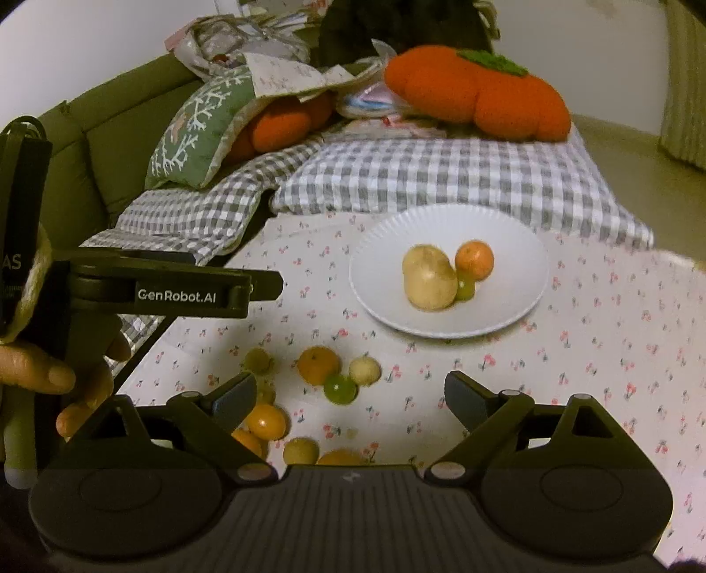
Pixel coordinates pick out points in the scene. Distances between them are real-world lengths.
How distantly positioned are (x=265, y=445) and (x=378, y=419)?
0.102 meters

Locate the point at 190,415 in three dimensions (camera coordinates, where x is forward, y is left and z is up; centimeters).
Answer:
(7.5, 4.2, -3.0)

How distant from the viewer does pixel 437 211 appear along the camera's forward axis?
388 millimetres

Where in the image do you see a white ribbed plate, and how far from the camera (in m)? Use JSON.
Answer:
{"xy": [379, 238], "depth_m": 0.377}

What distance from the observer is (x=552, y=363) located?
0.841ft

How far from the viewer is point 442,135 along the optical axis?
0.492m

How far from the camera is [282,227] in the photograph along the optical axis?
519 mm

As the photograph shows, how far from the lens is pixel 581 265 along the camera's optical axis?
1.059 feet

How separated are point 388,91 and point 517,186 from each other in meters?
0.379

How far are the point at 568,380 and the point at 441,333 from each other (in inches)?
5.17

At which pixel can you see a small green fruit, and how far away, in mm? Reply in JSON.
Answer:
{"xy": [463, 289], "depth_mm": 305}

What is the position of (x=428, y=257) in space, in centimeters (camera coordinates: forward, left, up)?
(29.7, -7.2, 3.9)

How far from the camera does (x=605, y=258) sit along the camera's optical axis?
0.317 metres

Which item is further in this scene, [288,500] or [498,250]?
[498,250]

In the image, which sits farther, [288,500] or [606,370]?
[606,370]

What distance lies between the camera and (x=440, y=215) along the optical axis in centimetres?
38.6

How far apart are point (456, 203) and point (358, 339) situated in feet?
0.778

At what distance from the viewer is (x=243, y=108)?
1.756ft

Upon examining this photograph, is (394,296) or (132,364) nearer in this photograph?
(394,296)
